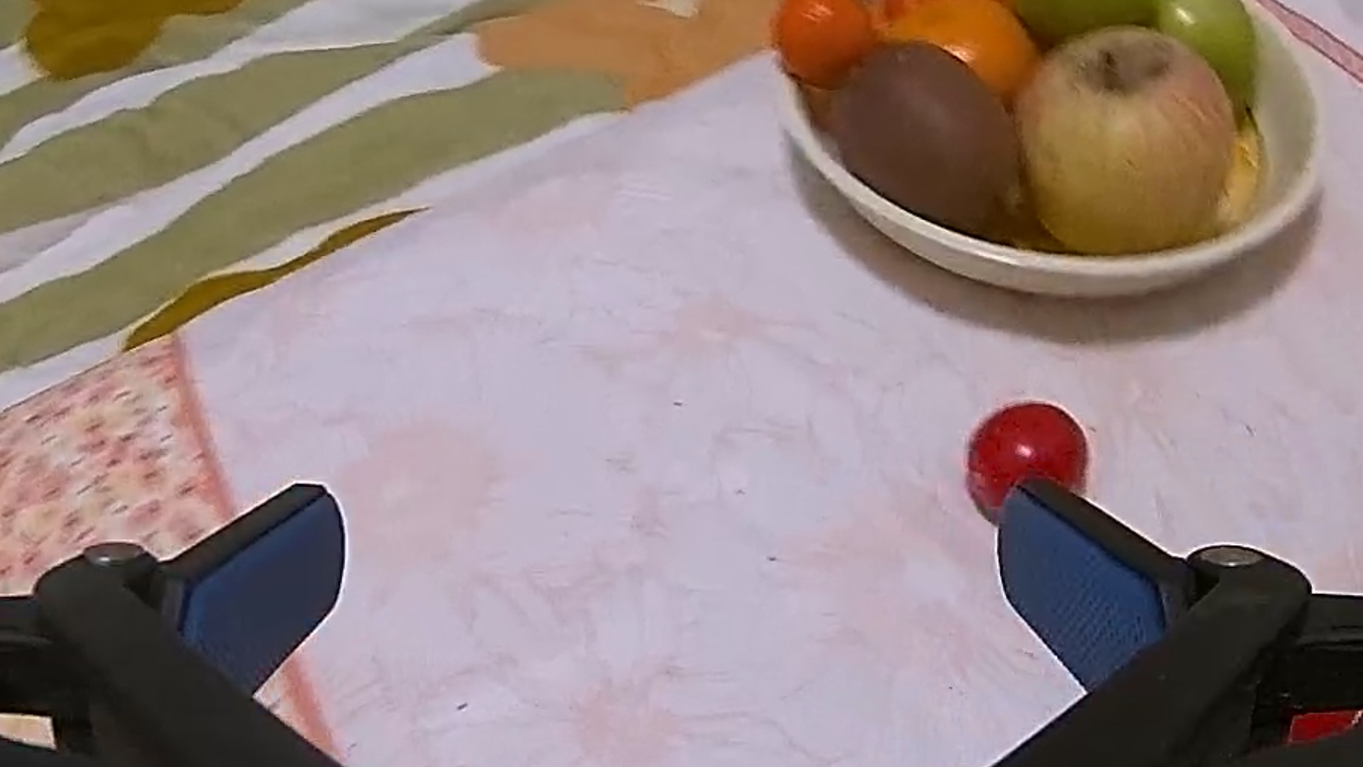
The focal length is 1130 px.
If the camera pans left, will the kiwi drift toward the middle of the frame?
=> no
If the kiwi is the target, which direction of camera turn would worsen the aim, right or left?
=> left
